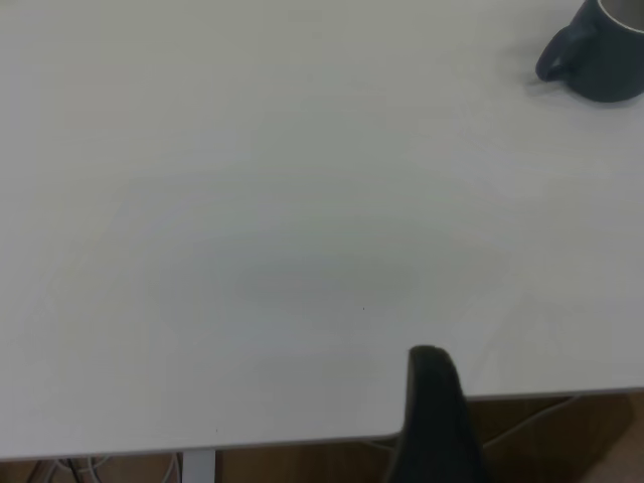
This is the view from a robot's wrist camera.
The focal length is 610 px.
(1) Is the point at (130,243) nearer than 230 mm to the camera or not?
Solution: no
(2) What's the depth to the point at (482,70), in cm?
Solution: 58.8
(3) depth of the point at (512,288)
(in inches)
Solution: 19.5
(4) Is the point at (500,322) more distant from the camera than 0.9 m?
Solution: no
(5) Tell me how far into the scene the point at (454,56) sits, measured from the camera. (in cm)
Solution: 59.4
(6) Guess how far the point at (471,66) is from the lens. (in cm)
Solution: 59.0
